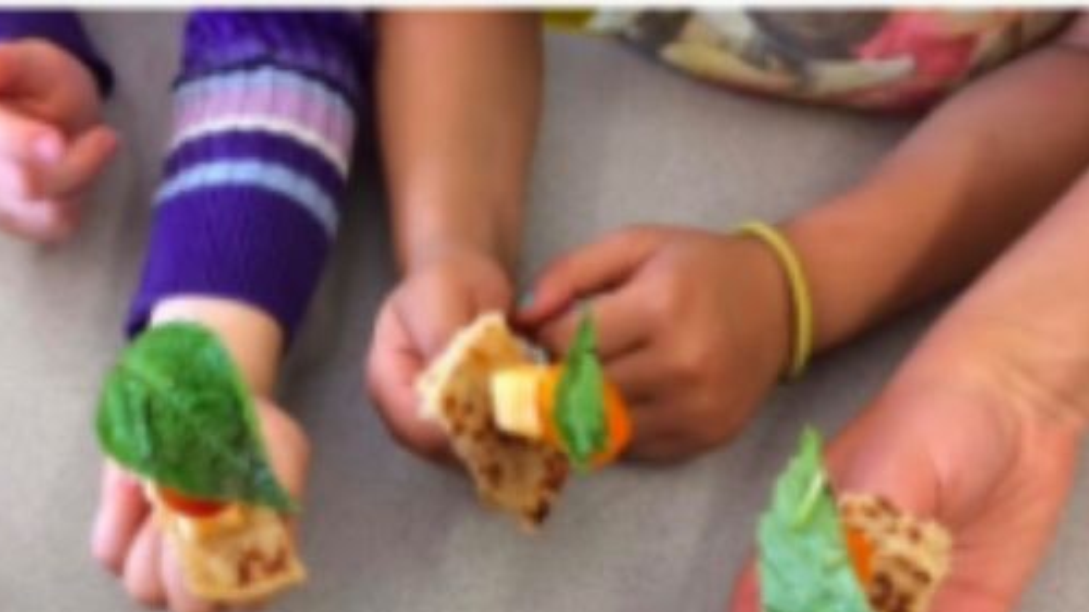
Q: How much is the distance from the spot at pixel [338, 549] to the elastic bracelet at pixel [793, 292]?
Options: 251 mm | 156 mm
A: 156 mm
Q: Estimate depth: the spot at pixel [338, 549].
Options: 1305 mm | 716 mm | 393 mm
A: 716 mm
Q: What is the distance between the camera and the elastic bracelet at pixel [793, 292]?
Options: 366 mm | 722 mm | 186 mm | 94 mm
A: 722 mm
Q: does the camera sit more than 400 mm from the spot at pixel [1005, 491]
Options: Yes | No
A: Yes
